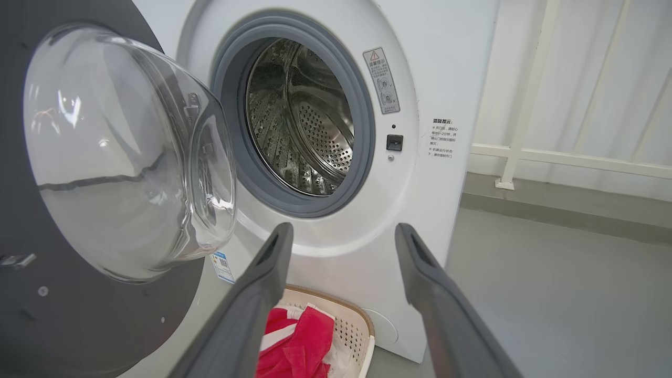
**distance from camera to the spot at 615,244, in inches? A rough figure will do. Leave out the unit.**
32

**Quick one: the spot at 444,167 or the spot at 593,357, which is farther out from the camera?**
spot at 593,357

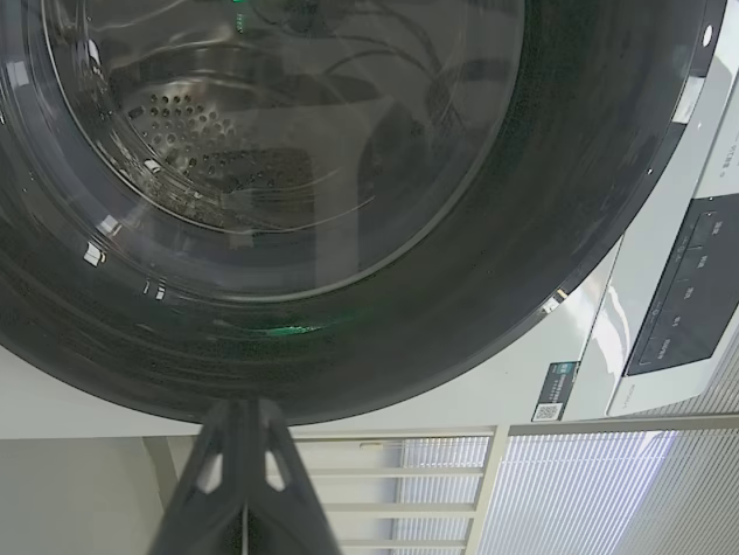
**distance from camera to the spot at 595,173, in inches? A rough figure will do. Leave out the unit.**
14

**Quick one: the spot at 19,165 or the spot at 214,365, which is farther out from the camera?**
spot at 214,365

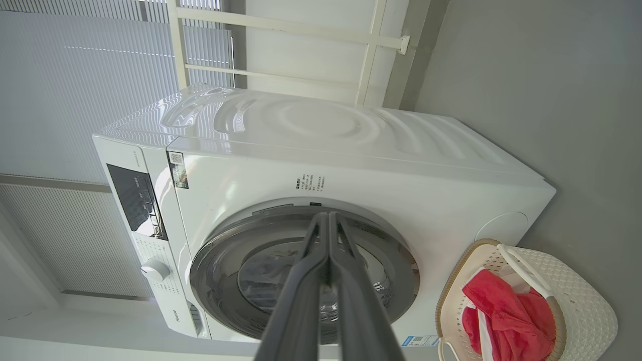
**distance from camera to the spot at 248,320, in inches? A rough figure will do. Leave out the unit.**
22

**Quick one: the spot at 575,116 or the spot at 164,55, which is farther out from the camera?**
spot at 164,55

